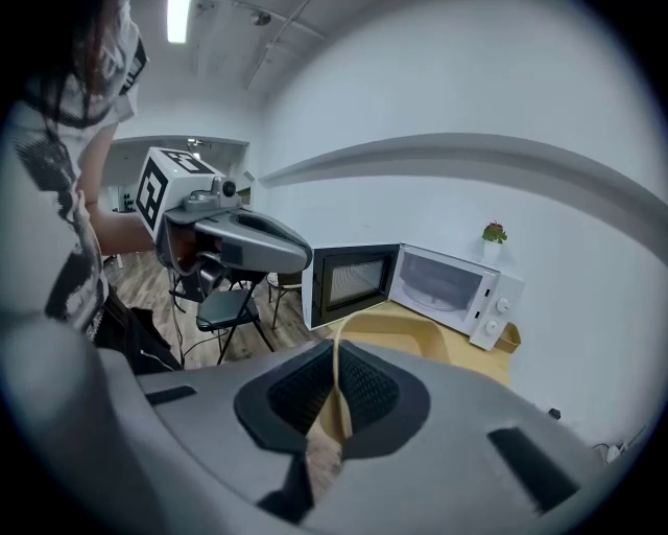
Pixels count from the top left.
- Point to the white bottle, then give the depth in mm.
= not in view
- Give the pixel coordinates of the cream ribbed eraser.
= no cream ribbed eraser in this image
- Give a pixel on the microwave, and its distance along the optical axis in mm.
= (448, 287), 653 mm
